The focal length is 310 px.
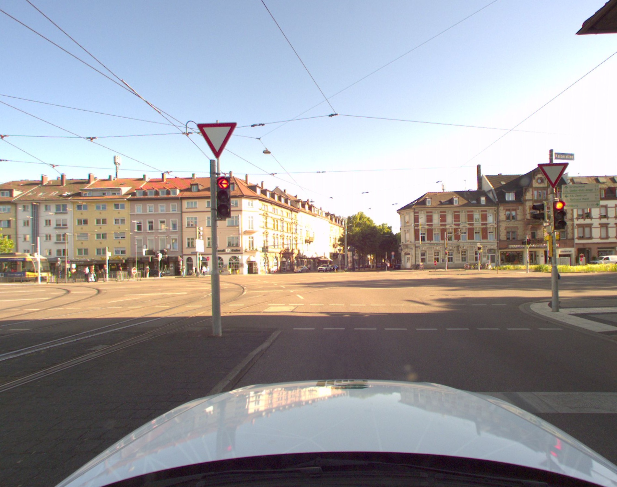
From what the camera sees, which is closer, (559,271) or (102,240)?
(559,271)

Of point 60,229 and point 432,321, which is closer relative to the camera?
point 432,321

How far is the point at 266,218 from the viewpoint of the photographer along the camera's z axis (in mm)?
64276

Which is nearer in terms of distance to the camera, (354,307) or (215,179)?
(215,179)

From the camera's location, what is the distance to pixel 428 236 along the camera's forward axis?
2195 inches

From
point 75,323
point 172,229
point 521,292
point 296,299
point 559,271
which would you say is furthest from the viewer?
point 172,229

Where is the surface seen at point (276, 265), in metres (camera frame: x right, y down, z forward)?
(-6.43, 4.74, 68.05)

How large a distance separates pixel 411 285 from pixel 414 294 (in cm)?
468

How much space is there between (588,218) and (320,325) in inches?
2673

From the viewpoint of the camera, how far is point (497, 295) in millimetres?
12075

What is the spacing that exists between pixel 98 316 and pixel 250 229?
51.0 metres

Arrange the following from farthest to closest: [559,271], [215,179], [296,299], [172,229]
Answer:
[172,229]
[559,271]
[296,299]
[215,179]

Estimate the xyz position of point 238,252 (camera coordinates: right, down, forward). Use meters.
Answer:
(-12.52, 1.72, 59.46)

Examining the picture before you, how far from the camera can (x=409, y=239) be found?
57.1 m

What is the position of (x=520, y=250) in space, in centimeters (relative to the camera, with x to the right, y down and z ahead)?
(3858, 125, 5349)

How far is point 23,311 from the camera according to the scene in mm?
11567

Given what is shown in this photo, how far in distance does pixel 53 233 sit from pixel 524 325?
77143 mm

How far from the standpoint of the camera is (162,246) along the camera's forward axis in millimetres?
61511

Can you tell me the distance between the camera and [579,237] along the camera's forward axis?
52.5 metres

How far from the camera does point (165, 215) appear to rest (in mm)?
61527

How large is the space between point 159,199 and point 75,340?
60099 millimetres

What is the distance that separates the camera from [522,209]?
54.0 meters

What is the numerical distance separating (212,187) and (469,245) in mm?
57419
